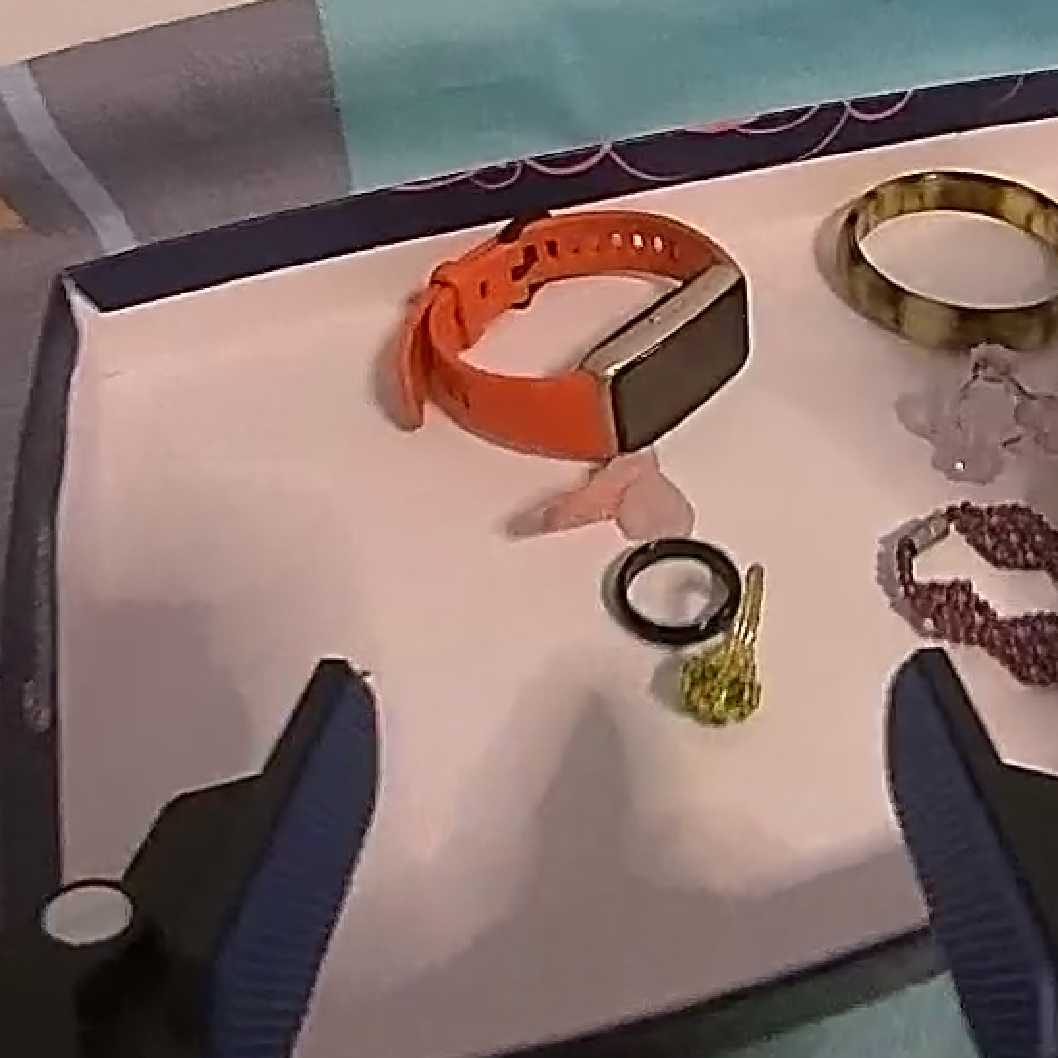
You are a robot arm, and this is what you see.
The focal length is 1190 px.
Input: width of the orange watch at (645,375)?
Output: 7.0 cm
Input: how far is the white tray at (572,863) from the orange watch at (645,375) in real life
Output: 9.2 cm
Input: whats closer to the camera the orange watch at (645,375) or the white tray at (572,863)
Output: the white tray
